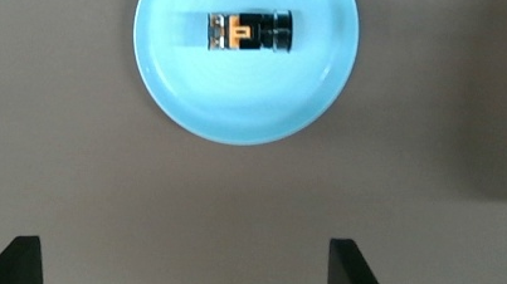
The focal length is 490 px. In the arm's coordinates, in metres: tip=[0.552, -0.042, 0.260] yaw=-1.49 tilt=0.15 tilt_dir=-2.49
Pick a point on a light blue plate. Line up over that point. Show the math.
Light blue plate: at (234, 97)
Going straight down, the gripper lands at: (178, 89)
Offset right in the image ≈ 0.048 m
Offset up in the image ≈ -0.009 m
Image right, in the arm's axes = (cos(yaw), sin(yaw)) = (cos(-1.49), sin(-1.49)) = (0.081, -0.997)
Image up, in the arm's axes = (-sin(yaw), cos(yaw)) = (0.997, 0.081)
Move = offset right × image right + offset up × image up = 0.048 × (0.081, -0.997) + (-0.009) × (0.997, 0.081) = (-0.005, -0.049) m
Goal = tip + move = (0.552, -0.042) + (-0.005, -0.049) = (0.547, -0.091) m
Distance to move = √((-0.005)² + (-0.049)²) = 0.049 m
Lined up before the move (within 0.02 m)? 0.049 ≥ 0.02, so no
